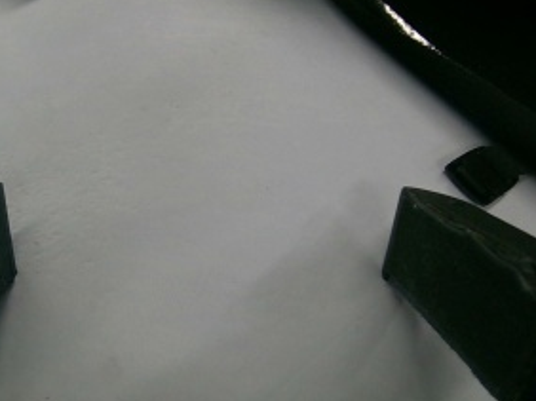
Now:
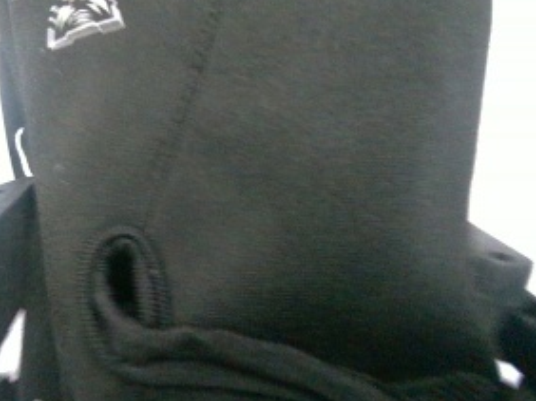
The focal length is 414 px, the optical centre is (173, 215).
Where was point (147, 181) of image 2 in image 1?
out of view
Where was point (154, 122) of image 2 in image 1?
out of view
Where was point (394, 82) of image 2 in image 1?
out of view
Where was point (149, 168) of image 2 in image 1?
out of view
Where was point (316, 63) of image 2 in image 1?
out of view
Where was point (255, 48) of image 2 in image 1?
out of view
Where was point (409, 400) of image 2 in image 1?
out of view
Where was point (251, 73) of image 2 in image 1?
out of view
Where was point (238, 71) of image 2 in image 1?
out of view
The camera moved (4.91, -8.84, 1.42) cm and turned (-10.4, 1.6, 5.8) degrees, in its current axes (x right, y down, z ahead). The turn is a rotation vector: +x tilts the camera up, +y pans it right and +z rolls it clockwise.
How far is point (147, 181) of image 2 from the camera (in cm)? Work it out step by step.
Same point in image 1: out of view, so can't triangulate
Depth ≈ 7.8 cm
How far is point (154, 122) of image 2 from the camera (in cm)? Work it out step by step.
Same point in image 1: out of view, so can't triangulate
Depth ≈ 7.9 cm
